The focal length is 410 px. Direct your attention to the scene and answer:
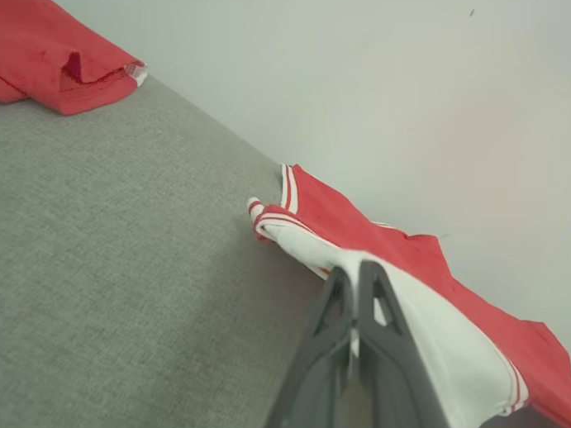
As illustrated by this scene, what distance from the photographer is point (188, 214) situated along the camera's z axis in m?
0.268

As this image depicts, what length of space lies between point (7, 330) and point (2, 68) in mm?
167

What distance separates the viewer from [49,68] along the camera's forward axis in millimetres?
267

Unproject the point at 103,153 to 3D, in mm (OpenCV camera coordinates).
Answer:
(-110, -36, 273)

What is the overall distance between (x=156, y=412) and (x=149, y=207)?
0.417 feet

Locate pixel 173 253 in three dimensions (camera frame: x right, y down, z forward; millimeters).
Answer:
(-60, 22, 234)

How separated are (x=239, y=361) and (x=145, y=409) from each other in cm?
5.0

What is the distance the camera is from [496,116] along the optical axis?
1.746ft

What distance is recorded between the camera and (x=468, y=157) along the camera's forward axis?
1.836 feet

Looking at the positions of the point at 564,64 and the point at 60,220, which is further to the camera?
the point at 564,64

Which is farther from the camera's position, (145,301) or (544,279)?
(544,279)

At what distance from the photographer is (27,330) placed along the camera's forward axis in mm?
164

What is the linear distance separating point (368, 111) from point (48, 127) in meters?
0.404

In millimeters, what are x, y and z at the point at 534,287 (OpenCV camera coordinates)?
(420, 121, 612)

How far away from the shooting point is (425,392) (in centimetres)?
6.4

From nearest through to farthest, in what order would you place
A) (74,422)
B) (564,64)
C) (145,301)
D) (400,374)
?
1. (400,374)
2. (74,422)
3. (145,301)
4. (564,64)

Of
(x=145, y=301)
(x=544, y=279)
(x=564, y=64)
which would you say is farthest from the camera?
(x=544, y=279)

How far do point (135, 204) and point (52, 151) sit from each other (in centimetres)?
5.2

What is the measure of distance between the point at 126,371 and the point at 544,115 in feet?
1.916

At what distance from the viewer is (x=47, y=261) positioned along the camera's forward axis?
0.191 meters

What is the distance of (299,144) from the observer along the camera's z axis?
0.599 meters

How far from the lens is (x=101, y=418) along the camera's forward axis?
151 millimetres

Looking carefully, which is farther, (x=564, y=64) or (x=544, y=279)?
(x=544, y=279)
